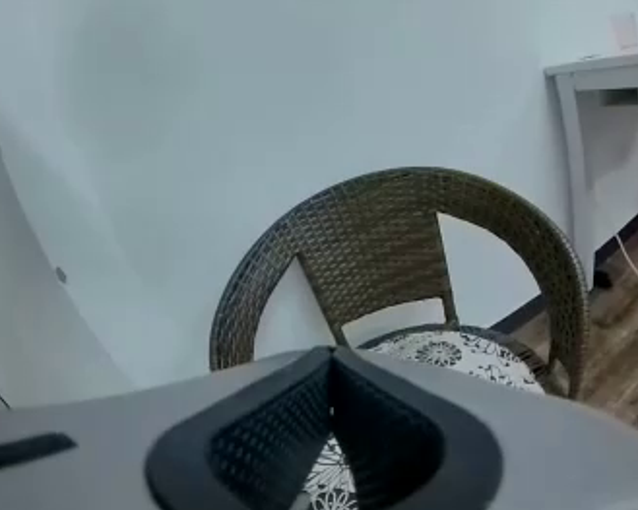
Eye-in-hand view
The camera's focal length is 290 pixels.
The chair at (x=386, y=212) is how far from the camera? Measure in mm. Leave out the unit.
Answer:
540
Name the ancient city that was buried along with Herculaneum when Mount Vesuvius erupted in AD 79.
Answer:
The city was Pompeii.
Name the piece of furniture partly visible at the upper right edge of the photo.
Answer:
A white table or desk
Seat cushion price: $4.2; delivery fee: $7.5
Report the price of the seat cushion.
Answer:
The seat cushion costs $4.2.
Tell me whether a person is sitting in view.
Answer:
No, nobody is.
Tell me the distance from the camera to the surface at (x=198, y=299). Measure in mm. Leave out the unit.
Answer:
635
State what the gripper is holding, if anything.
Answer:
Nothing
